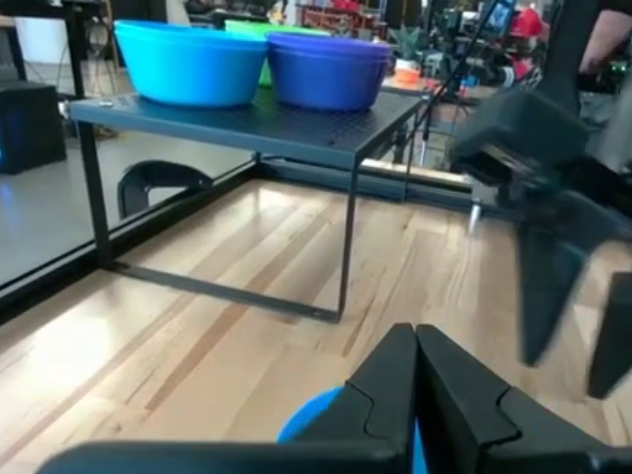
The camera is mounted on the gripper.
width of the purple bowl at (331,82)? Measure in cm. 4.4
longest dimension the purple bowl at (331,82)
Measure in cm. 9.8
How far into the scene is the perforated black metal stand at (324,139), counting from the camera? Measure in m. 0.335
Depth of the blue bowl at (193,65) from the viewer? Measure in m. 0.359
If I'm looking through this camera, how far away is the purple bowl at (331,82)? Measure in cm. 41.1
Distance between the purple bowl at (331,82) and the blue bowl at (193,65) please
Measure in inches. 4.4
